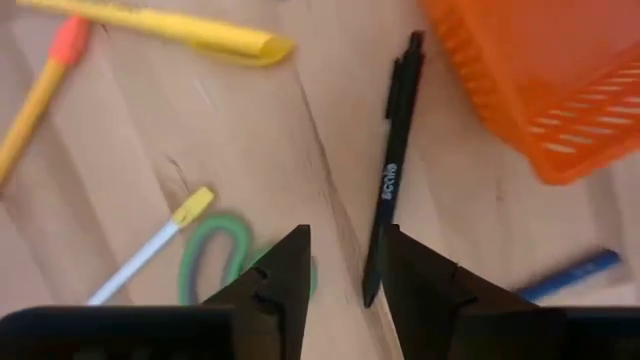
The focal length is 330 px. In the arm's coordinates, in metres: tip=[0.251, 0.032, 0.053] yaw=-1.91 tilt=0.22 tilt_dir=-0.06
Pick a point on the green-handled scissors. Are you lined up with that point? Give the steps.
Green-handled scissors: at (227, 224)
Going straight down, the gripper lands at: (345, 199)
Error right in the picture ≈ -0.064 m
Error up in the picture ≈ -0.014 m
Picture right, in the arm's axes = (cos(yaw), sin(yaw)) = (cos(-1.91), sin(-1.91)) = (-0.333, -0.943)
Picture up, in the arm's axes = (-sin(yaw), cos(yaw)) = (0.943, -0.333)
Move = error right * picture right + error up * picture up = -0.064 * (-0.333, -0.943) + (-0.014) * (0.943, -0.333) = (0.008, 0.065) m
Target = tip + move = (0.251, 0.032) + (0.008, 0.065) = (0.259, 0.097) m
Length of the move = sqrt(0.008^2 + 0.065^2) = 0.065 m
Lined up (within 0.02 m)? 0.065 >= 0.02, so no
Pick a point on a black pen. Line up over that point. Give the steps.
Black pen: at (407, 65)
Going straight down, the gripper lands at: (345, 199)
Error right in the picture ≈ 0.030 m
Error up in the picture ≈ 0.068 m
Picture right, in the arm's axes = (cos(yaw), sin(yaw)) = (cos(-1.91), sin(-1.91)) = (-0.333, -0.943)
Picture up, in the arm's axes = (-sin(yaw), cos(yaw)) = (0.943, -0.333)
Move = error right * picture right + error up * picture up = 0.030 * (-0.333, -0.943) + 0.068 * (0.943, -0.333) = (0.054, -0.051) m
Target = tip + move = (0.251, 0.032) + (0.054, -0.051) = (0.305, -0.019) m
Length of the move = sqrt(0.054^2 + (-0.051)^2) = 0.074 m
Already lined up (within 0.02 m)? 0.074 >= 0.02, so no
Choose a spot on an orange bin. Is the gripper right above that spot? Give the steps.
Orange bin: at (545, 53)
Going straight down, the gripper lands at: (345, 199)
Error right in the picture ≈ 0.096 m
Error up in the picture ≈ 0.074 m
Picture right, in the arm's axes = (cos(yaw), sin(yaw)) = (cos(-1.91), sin(-1.91)) = (-0.333, -0.943)
Picture up, in the arm's axes = (-sin(yaw), cos(yaw)) = (0.943, -0.333)
Move = error right * picture right + error up * picture up = 0.096 * (-0.333, -0.943) + 0.074 * (0.943, -0.333) = (0.038, -0.115) m
Target = tip + move = (0.251, 0.032) + (0.038, -0.115) = (0.289, -0.083) m
Length of the move = sqrt(0.038^2 + (-0.115)^2) = 0.121 m
Lined up (within 0.02 m)? 0.121 >= 0.02, so no
